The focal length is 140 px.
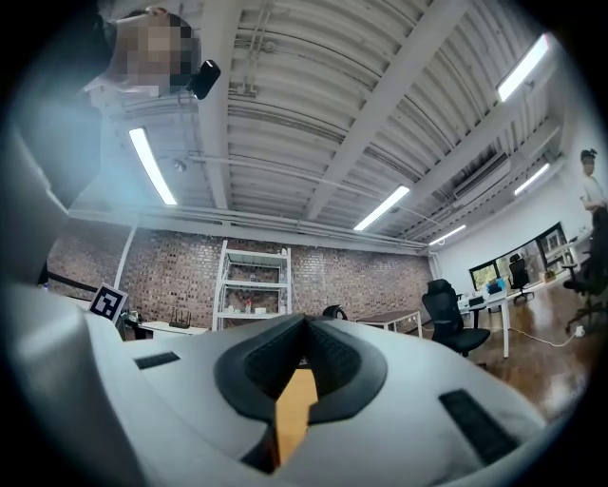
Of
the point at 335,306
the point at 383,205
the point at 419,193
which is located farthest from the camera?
the point at 419,193

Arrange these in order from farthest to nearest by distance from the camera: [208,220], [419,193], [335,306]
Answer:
[208,220]
[419,193]
[335,306]

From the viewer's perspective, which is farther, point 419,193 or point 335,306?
point 419,193

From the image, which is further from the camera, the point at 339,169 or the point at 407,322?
the point at 407,322

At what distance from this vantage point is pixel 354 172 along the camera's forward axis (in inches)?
81.80

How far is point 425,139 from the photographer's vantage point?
1.415m

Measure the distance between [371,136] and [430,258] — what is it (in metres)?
5.342

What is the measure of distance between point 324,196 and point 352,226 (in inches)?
68.11

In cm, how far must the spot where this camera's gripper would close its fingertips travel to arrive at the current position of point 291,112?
184.7

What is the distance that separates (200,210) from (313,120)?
7.071 ft

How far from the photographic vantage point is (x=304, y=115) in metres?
1.291

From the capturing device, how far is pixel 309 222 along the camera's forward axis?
2.652 metres

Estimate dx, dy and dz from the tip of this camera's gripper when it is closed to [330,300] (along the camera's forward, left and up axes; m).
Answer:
(2.564, -0.480, -1.098)

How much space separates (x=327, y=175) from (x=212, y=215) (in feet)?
6.647

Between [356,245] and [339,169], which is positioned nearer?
[339,169]

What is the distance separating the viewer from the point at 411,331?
2.933 m

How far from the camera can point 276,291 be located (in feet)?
7.929

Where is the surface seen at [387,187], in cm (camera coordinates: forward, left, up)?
(234.7, -149.1, 98.0)

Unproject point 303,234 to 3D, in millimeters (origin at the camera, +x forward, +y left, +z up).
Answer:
(3131, 52, 148)

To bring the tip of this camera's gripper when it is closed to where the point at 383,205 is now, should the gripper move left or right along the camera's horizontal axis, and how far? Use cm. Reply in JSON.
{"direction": "right", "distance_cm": 109.8}

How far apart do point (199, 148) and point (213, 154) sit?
0.486 m

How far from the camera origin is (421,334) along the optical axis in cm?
214.5

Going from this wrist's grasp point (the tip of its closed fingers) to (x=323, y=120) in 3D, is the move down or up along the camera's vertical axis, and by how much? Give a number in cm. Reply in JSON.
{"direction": "up", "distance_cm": 143.4}

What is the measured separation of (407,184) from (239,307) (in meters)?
3.635

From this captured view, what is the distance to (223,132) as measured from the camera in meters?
1.278

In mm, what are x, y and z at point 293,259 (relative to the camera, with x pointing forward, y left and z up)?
(2809, 254, -355)

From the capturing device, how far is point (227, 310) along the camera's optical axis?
1.574 metres
